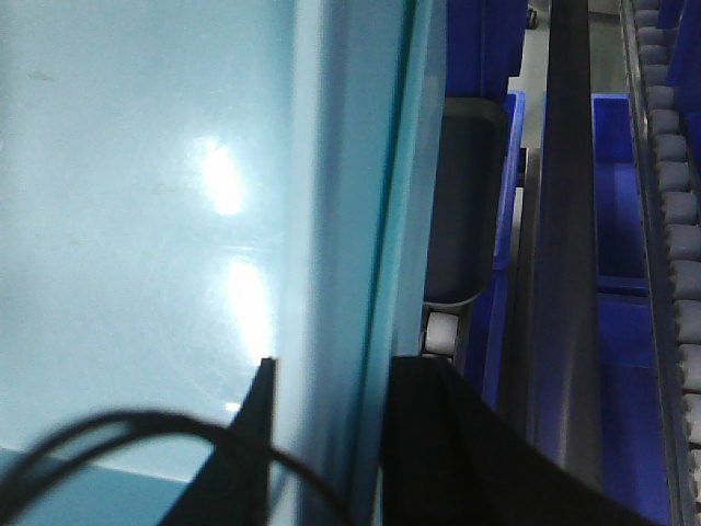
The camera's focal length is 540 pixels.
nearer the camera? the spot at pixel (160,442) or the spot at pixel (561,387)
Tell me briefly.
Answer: Should be the spot at pixel (160,442).
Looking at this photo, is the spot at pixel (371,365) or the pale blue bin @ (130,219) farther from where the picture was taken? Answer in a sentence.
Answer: The pale blue bin @ (130,219) lies farther out.
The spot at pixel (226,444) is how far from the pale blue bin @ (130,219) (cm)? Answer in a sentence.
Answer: The distance is about 13.2 centimeters.
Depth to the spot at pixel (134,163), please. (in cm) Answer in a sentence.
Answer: That's 18.8 centimeters.
